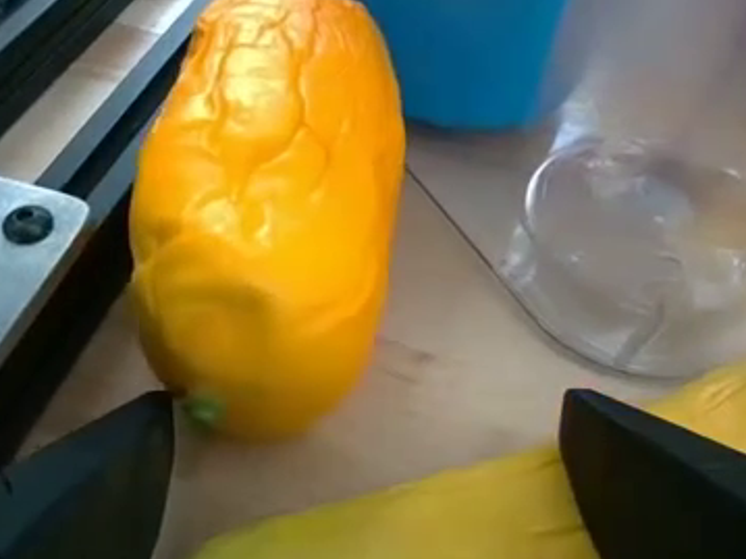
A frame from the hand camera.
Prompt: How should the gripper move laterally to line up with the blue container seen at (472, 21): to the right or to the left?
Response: right

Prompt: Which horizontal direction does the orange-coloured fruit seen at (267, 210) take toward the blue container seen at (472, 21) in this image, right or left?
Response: right

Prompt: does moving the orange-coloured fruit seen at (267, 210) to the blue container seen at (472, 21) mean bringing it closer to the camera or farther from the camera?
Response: farther

